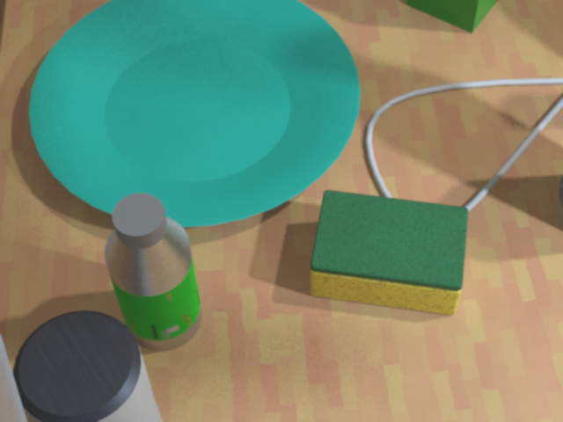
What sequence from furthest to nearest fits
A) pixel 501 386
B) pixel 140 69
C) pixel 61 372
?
pixel 140 69, pixel 501 386, pixel 61 372

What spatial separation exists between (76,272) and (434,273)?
24.5 cm

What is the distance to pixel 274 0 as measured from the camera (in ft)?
2.606

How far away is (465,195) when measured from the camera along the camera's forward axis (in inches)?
27.64

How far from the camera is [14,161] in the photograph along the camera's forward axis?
72.9 centimetres

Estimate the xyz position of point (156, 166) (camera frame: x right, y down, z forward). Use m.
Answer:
(-0.093, -0.033, 0.718)

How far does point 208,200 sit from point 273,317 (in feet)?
0.332

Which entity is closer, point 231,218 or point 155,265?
point 155,265

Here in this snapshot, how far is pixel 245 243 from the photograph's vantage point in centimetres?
68.2

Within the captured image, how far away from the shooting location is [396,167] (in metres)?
0.718

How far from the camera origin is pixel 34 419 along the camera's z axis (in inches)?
19.23

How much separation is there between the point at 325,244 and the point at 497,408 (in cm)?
14.9

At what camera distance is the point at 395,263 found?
625 mm

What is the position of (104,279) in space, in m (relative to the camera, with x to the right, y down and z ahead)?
(-0.122, 0.047, 0.668)

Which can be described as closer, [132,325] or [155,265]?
[155,265]

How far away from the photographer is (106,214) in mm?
699

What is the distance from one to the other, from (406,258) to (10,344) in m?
0.267
